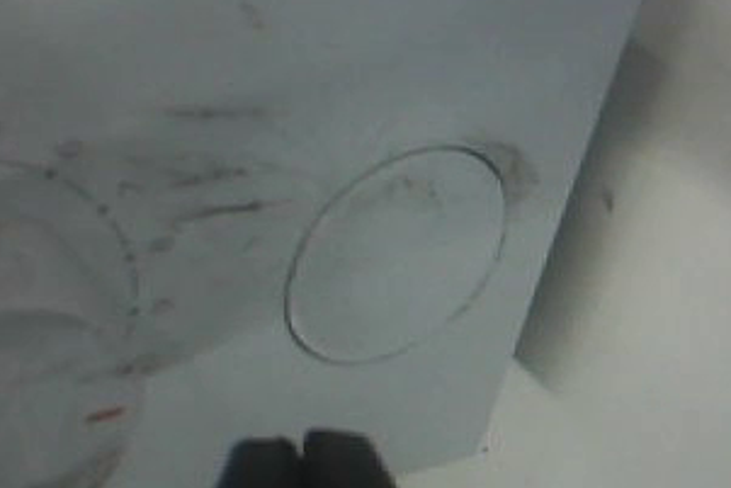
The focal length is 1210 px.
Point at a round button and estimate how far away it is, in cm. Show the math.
Pixel: (401, 251)
Endpoints: (292, 331), (498, 181)
Size in pixels = √((498 − 292)² + (331 − 181)²) = 255 px
True size ≈ 3.4 cm
Depth = focal length × true size / size in pixels = 1210 × 3.4 / 255 = 16.1 cm
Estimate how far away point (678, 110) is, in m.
0.176
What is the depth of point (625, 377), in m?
0.192
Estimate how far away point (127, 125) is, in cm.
12.8
